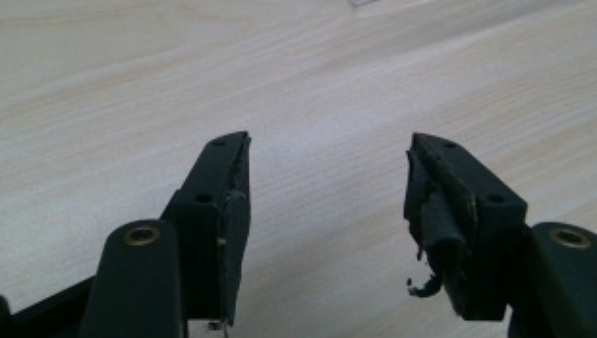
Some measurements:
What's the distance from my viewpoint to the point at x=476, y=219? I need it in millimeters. 74 mm
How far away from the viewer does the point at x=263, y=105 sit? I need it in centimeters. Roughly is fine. 16 cm
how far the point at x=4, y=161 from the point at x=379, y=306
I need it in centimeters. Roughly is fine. 13 cm
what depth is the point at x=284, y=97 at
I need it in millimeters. 163 mm
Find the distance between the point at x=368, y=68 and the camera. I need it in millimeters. 175 mm
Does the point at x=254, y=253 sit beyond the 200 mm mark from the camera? No
